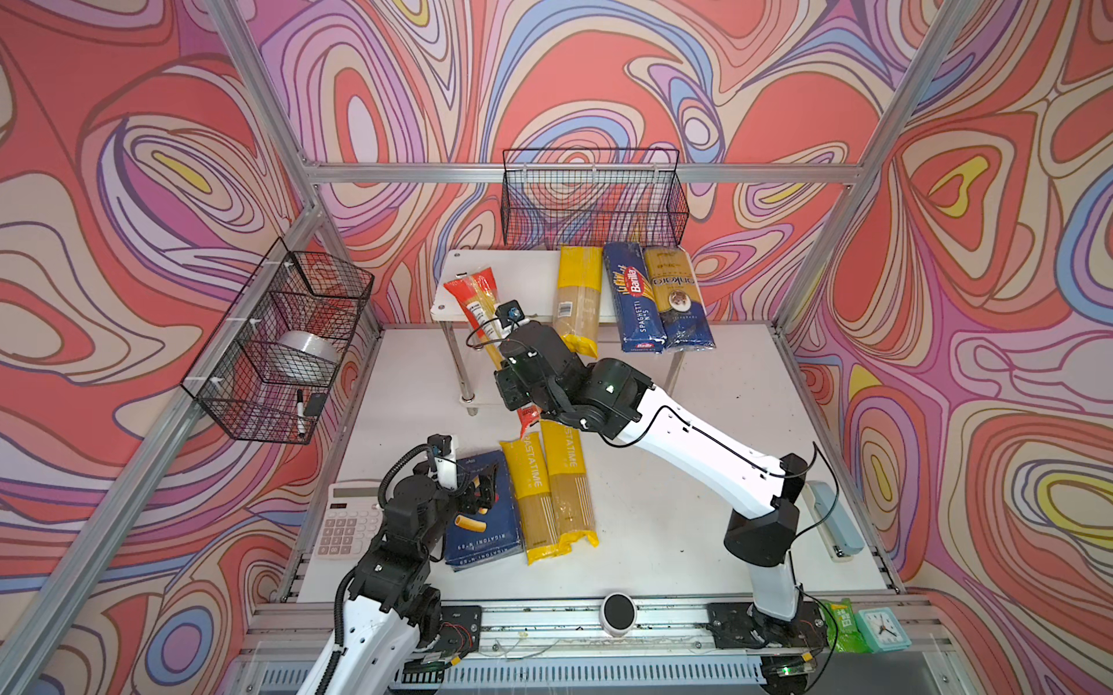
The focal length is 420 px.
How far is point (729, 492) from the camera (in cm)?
47.3
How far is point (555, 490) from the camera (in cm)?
89.3
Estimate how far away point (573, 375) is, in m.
0.506
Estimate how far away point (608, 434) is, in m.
0.496
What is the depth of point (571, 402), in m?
0.482
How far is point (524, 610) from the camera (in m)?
0.779
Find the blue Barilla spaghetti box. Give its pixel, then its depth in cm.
(642, 329), 69.1 cm
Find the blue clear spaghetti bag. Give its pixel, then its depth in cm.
(686, 327), 70.6 cm
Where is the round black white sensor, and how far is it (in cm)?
(618, 610), 72.4 cm
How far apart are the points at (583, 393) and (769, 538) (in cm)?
25.7
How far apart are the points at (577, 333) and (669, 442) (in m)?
0.281
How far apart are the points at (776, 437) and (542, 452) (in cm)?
55.7
